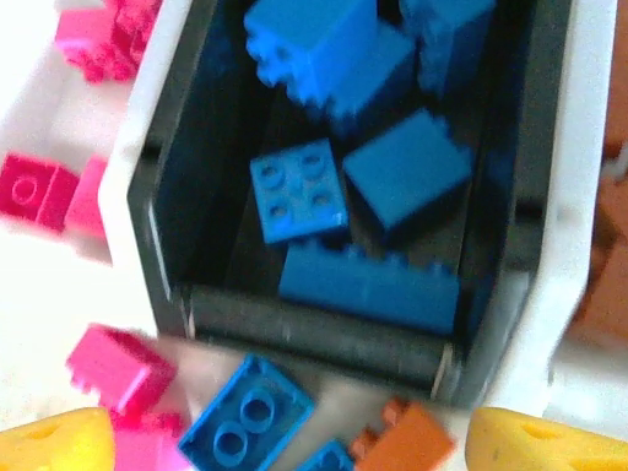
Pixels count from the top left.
tcp to the black tray seen at (x=312, y=325) along the approach axis, how far
(in cm) -> 7.0 centimeters
